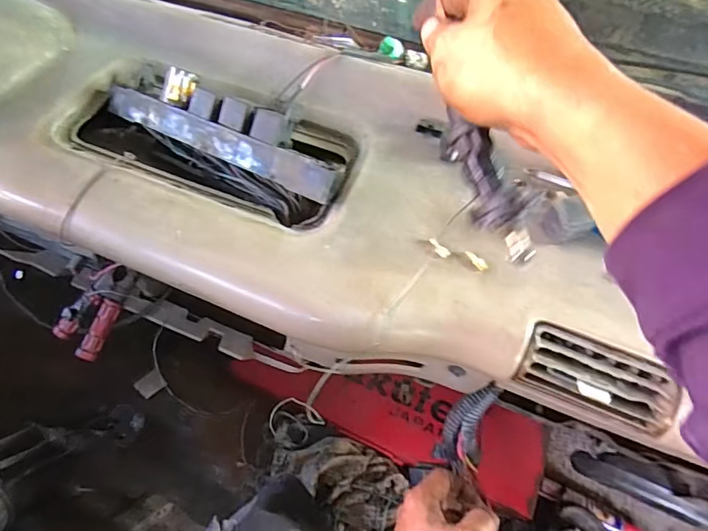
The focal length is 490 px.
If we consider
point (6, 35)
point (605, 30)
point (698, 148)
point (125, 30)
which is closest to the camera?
point (698, 148)

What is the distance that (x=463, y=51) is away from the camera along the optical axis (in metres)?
0.266

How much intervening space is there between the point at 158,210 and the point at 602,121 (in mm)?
329

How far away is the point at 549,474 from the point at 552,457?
0.029 m

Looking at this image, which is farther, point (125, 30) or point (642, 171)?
point (125, 30)

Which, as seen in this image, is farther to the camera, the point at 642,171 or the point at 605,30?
the point at 605,30

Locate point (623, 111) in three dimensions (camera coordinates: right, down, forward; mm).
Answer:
(113, -66, 222)

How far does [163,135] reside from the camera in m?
0.480

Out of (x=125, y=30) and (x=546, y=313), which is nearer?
(x=546, y=313)

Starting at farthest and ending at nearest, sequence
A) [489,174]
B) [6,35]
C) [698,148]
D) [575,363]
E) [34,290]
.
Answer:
[34,290] > [6,35] > [575,363] > [489,174] > [698,148]

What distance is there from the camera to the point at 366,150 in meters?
0.473

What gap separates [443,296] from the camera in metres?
0.393

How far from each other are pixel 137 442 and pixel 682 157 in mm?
842

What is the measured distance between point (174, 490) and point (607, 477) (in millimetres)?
637

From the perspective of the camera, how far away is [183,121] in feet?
1.507

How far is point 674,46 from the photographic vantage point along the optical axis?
1785mm

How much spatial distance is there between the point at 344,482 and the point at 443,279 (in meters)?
0.545

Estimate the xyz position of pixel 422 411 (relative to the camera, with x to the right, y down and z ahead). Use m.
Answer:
(0.104, 0.233, 0.821)

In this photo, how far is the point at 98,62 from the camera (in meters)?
0.489

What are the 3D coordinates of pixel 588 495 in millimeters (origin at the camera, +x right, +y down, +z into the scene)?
(372, 370, 869)

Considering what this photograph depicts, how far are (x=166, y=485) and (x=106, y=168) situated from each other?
23.38 inches

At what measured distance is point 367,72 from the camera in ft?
1.588

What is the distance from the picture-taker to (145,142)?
52.5 centimetres
